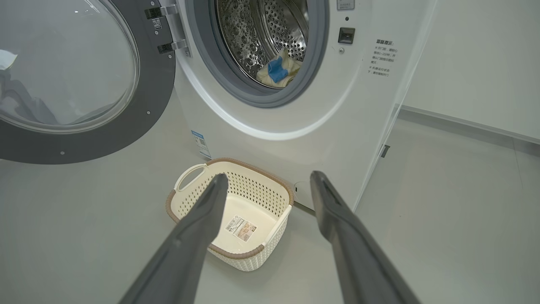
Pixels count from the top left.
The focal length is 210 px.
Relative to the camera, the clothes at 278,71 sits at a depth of 550 mm.
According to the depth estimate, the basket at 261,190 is 608 mm from the camera.
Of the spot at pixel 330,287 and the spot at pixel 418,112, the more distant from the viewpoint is the spot at pixel 418,112.
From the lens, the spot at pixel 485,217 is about 577 mm away.
